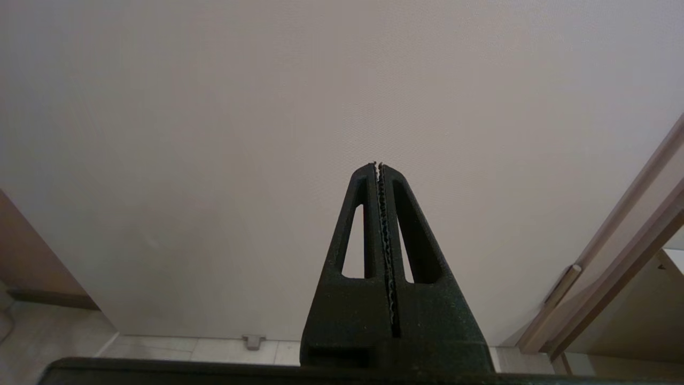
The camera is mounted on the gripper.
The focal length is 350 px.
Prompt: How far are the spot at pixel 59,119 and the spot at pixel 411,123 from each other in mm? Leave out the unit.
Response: 463

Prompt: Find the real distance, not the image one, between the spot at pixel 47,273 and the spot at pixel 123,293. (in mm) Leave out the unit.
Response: 276

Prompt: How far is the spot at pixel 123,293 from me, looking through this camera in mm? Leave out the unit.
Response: 716

